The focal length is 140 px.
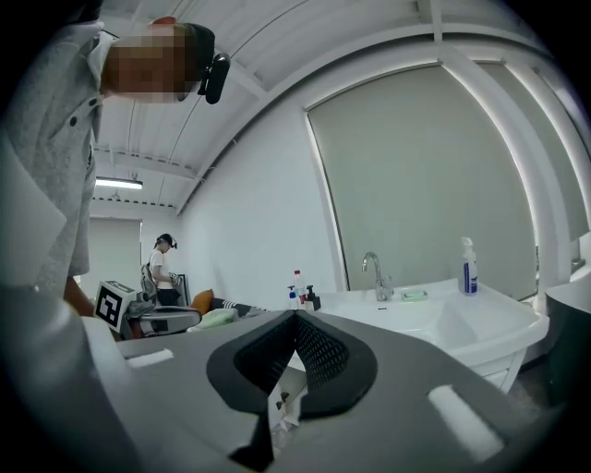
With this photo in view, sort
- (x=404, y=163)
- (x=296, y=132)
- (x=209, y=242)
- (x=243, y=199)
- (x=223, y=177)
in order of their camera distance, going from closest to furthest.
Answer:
(x=404, y=163) → (x=296, y=132) → (x=243, y=199) → (x=223, y=177) → (x=209, y=242)

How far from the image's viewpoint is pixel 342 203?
970mm

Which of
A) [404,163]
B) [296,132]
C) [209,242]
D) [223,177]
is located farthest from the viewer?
[209,242]

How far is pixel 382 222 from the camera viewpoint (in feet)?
2.682

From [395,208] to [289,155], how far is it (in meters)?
0.884

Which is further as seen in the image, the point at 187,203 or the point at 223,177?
the point at 187,203

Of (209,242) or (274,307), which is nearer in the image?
(274,307)

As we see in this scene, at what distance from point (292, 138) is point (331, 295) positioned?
4.066 ft

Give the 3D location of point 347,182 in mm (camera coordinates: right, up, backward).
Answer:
(377, 402, -945)

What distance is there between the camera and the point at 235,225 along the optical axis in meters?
1.440

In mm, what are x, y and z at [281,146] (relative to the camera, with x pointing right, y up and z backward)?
(-130, 804, -1099)

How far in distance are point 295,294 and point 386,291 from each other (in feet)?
1.407

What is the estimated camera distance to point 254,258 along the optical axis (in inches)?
49.35

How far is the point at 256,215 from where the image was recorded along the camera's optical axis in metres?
1.243

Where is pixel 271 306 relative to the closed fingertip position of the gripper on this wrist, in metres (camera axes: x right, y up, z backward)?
(-0.199, -0.538, -1.014)

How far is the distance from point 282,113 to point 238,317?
6.493 feet

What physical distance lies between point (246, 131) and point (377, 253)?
191.6 cm

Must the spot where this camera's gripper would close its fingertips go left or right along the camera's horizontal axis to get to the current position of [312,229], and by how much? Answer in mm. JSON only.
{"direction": "right", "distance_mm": 117}

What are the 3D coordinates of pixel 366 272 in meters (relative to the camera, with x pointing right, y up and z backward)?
(0.475, -0.240, -0.872)

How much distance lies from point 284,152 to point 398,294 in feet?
4.157

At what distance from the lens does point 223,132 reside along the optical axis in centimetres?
146.8

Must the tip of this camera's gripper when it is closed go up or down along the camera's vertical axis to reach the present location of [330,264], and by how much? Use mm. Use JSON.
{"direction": "down", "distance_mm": 114}

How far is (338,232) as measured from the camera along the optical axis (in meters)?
0.978

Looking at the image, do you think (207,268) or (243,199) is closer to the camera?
(243,199)

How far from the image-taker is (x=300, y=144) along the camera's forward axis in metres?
0.988

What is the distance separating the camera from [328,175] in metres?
1.029

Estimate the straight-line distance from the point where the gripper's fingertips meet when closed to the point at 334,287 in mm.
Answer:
793
